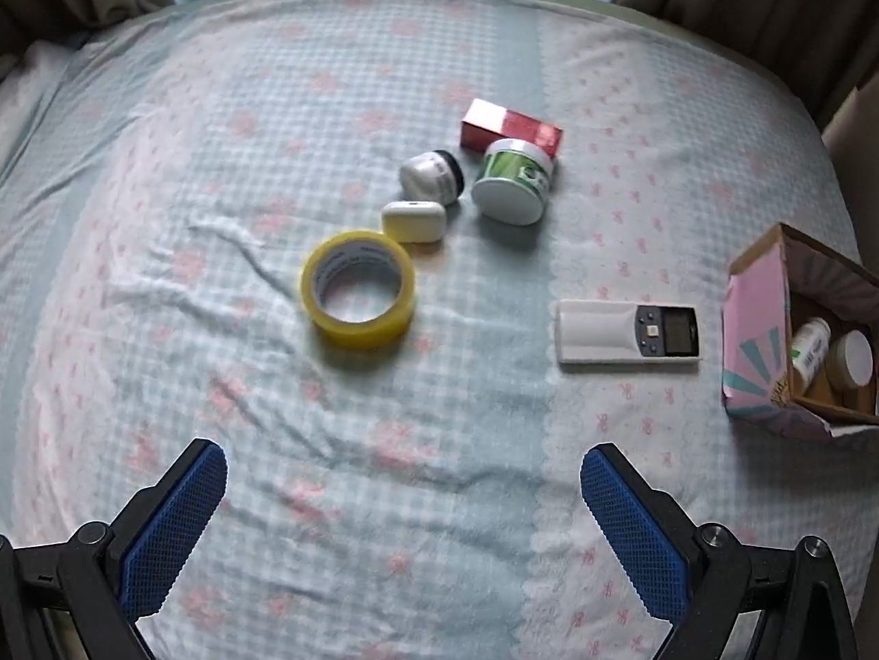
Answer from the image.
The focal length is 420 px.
1.7 in of clearance, enough for the yellow tape roll at <361, 246>? Return JSON.
Answer:
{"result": false}
Estimate how far from the lens the red box at <487, 123> is. Use inches. Return JSON.
Answer:
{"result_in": 15.7}
How far apart are the red box at <487, 123> and the yellow tape roll at <361, 246> in real space, point to point? Use inches. Return JSON.
Answer:
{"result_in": 7.4}
